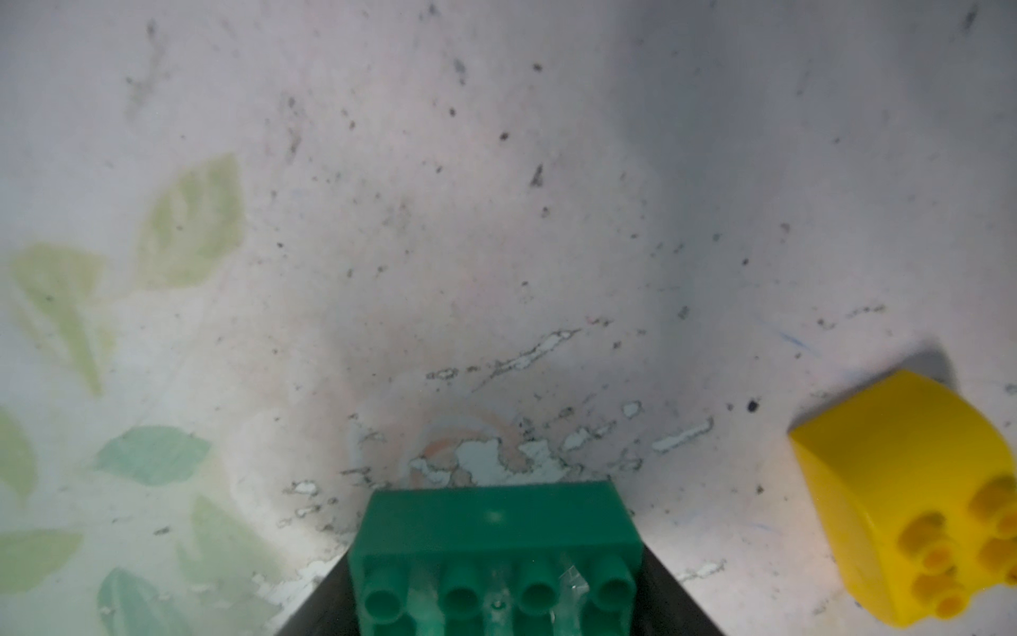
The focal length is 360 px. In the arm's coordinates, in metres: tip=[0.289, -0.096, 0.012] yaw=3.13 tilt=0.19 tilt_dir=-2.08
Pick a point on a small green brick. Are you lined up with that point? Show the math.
Small green brick: at (517, 559)
Going straight down, the gripper lands at: (497, 542)
Error right in the picture ≈ 0.003 m
Error up in the picture ≈ 0.013 m (measured parallel to the ground, though from here the point appears below the landing spot)
Picture right, in the arm's axes = (cos(yaw), sin(yaw)) = (cos(3.13), sin(3.13)) = (-1.000, 0.012)
Picture up, in the arm's axes = (-sin(yaw), cos(yaw)) = (-0.012, -1.000)
Move = error right × picture right + error up × picture up = 0.003 × (-1.000, 0.012) + 0.013 × (-0.012, -1.000) = (-0.003, -0.013) m
Goal = tip + move = (0.289, -0.096) + (-0.003, -0.013) = (0.286, -0.109) m
Length of the move = √((-0.003)² + (-0.013)²) = 0.013 m
Lined up (within 0.02 m)? 0.013 < 0.02, so yes
